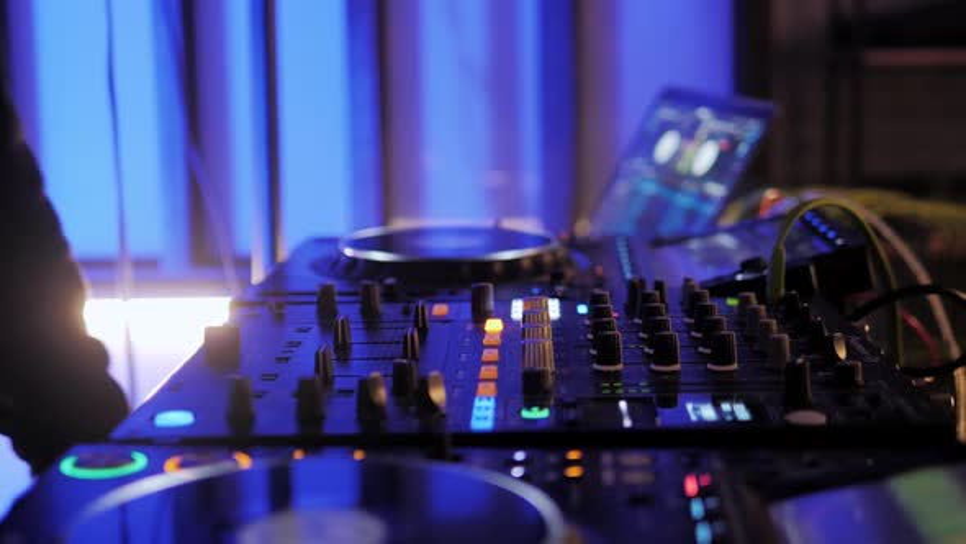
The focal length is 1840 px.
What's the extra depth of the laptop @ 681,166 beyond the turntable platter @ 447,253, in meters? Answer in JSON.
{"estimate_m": 0.5}
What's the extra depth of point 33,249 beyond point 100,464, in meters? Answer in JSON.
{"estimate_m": 0.3}
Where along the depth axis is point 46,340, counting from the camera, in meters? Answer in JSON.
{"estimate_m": 1.3}
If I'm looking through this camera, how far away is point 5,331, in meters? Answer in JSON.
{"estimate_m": 1.3}
